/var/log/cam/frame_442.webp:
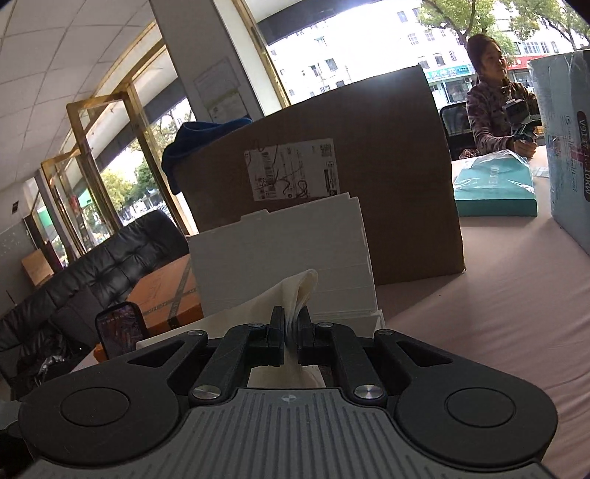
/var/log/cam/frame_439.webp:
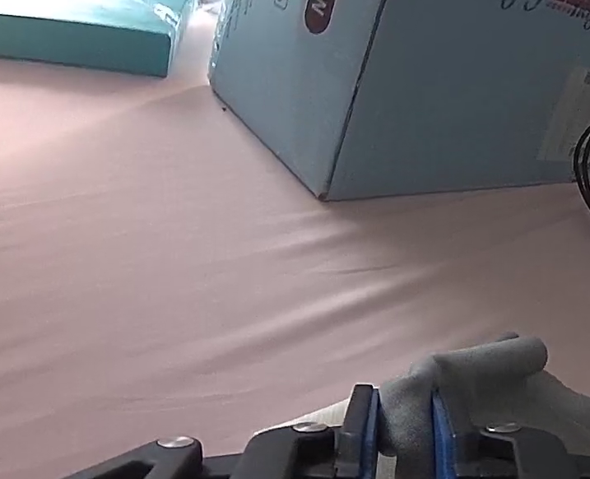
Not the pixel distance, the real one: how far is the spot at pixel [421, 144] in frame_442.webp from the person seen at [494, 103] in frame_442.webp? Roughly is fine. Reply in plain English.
Around 40 inches.

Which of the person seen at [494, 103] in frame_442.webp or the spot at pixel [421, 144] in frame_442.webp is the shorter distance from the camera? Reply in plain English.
The nearer one is the spot at pixel [421, 144] in frame_442.webp.

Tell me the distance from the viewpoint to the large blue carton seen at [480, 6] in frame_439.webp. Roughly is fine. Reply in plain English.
The large blue carton seen at [480, 6] in frame_439.webp sits about 12 inches away.

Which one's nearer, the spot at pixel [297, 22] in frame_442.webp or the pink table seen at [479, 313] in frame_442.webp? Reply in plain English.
The pink table seen at [479, 313] in frame_442.webp is closer.

